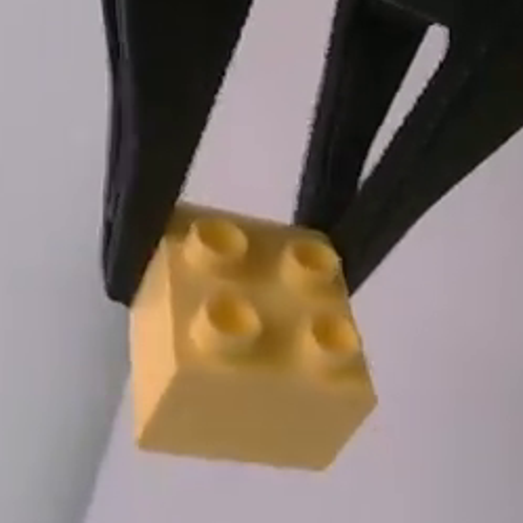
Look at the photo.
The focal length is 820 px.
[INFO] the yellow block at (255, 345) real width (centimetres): 3.7
